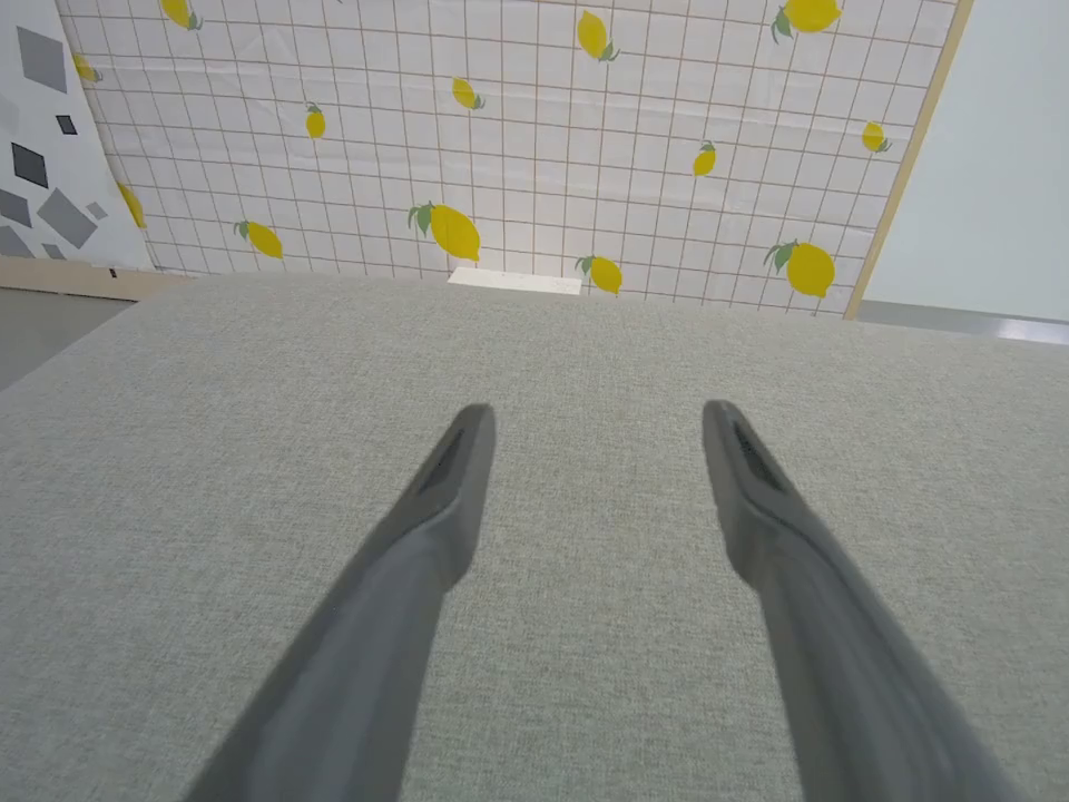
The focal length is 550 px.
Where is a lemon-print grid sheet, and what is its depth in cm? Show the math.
Position in the image: (640, 146)
Edge pixels: (108, 157), (903, 157)
Apparent span = 903 − 108 = 795 px
True span ≈ 125.8 cm
Distance = focal length × true span / apparent span = 550 × 125.8 / 795 = 87.0 cm
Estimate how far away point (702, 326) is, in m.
0.388
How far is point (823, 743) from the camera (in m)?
0.059
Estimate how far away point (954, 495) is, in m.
0.253
